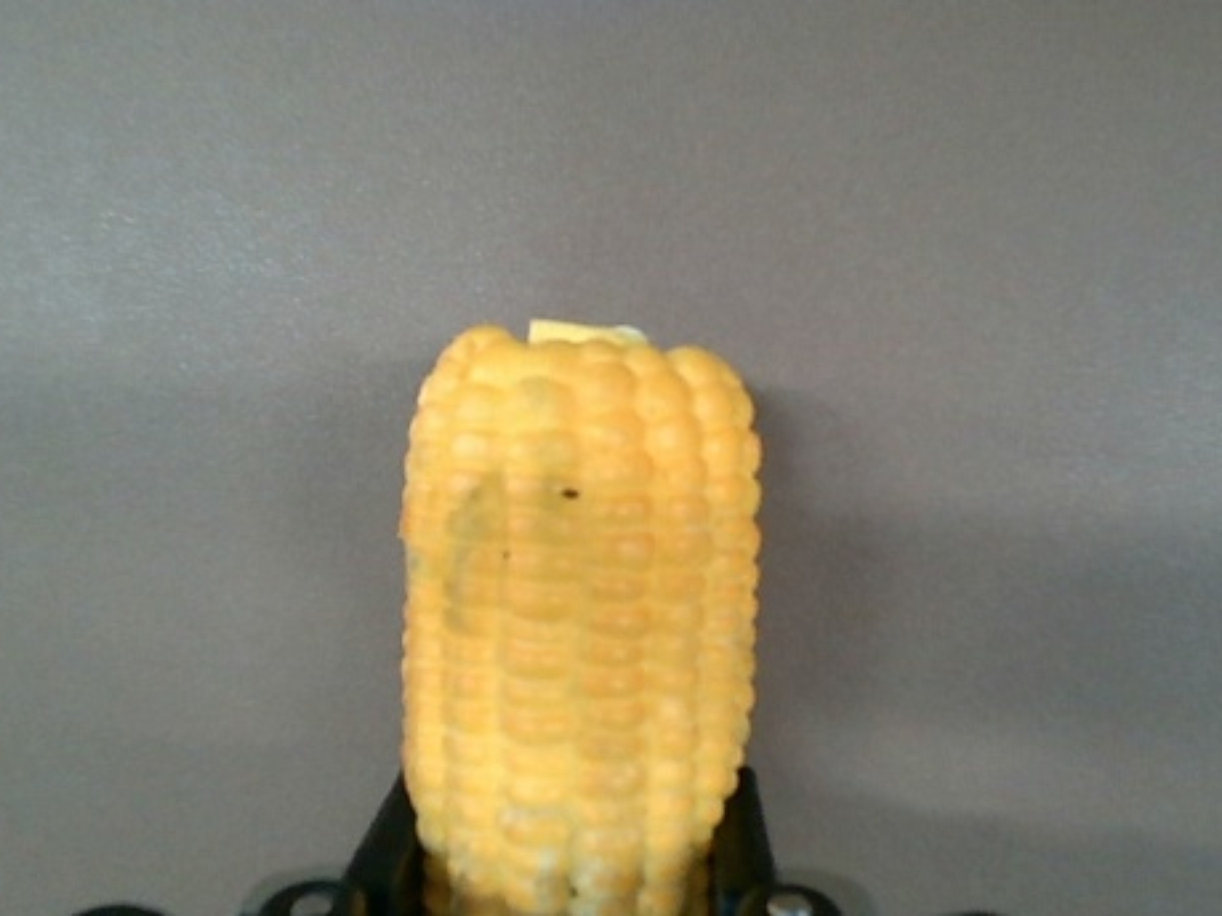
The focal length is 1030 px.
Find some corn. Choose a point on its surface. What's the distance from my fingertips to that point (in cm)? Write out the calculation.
Where the fingertips would meet: pixel (583, 826), depth ≈ 16.4 cm
Corn: pixel (581, 459), depth ≈ 12.5 cm
Forward = object depth − fingertip depth = 12.5 − 16.4 = -3.9 cm
Right of the fingertips ≈ 0.2 cm
Down from the fingertips ≈ -5.9 cm
Distance = √(forward² + right² + down²) = √((-3.9)² + 0.2² + (-5.9)²) = 7.1 cm
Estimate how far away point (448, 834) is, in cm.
13.1
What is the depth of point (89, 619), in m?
0.17
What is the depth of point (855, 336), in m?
0.16
